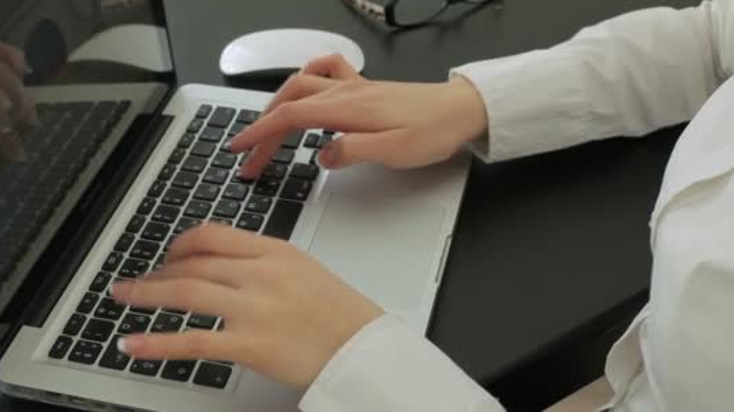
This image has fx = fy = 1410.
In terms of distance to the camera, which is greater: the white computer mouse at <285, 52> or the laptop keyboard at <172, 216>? The white computer mouse is further away.
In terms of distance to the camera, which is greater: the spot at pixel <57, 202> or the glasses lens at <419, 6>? The glasses lens at <419, 6> is further away.
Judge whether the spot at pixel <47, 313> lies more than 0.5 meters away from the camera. yes
